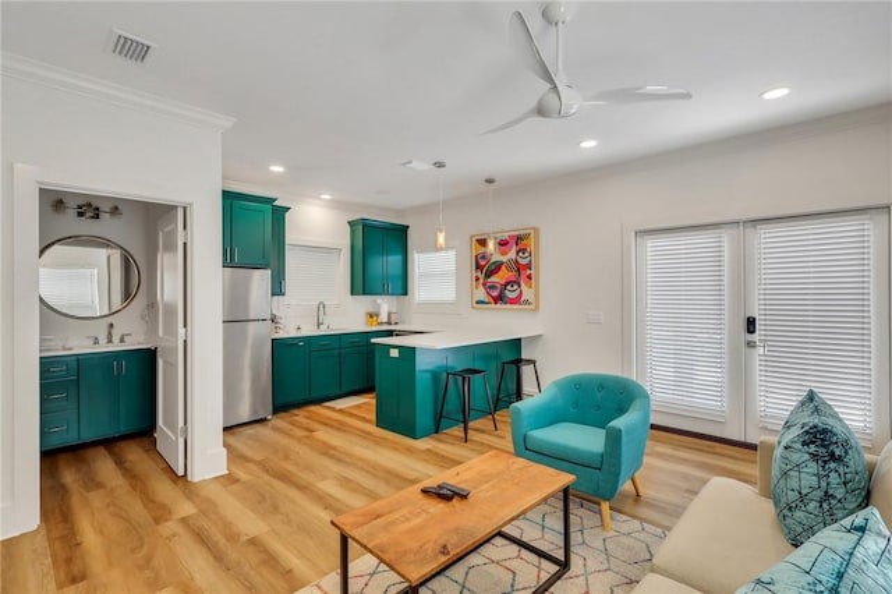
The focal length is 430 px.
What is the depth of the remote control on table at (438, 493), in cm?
193.8
